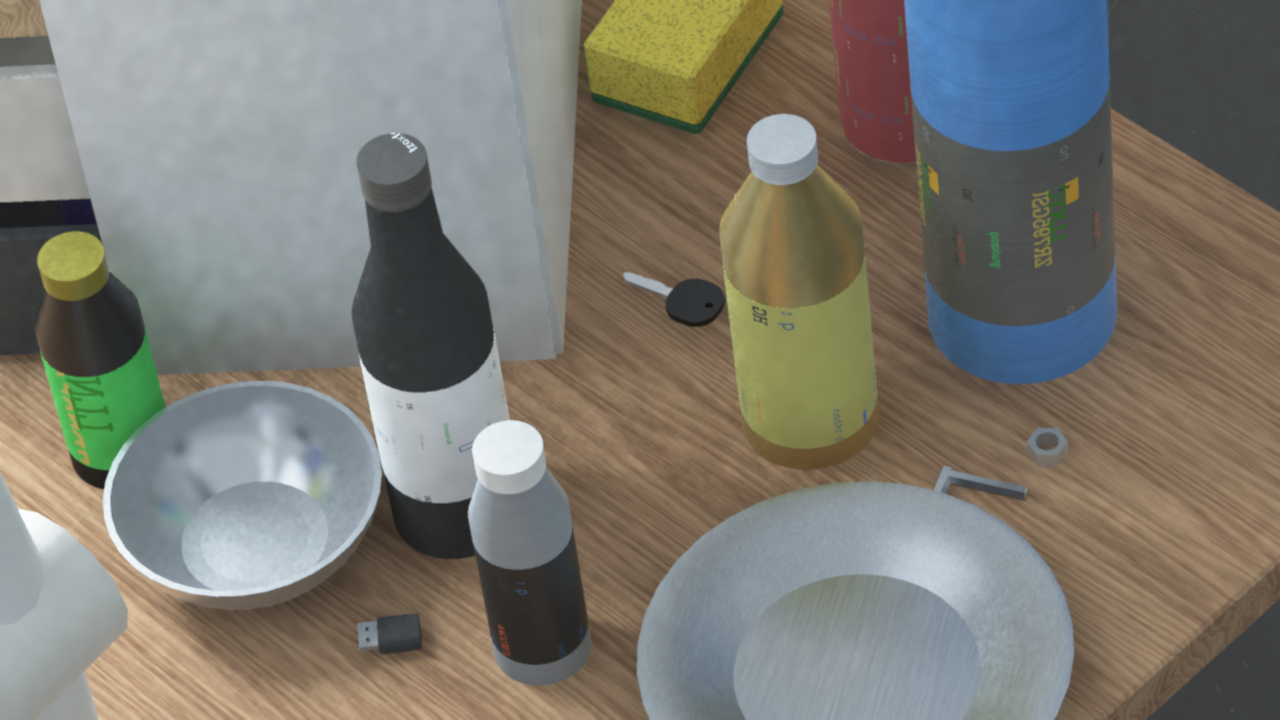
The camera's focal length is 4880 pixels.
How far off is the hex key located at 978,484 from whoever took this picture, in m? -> 2.20
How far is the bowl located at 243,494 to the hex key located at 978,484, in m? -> 0.34
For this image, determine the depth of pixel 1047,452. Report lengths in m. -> 2.21
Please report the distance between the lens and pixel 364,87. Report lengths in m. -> 2.15
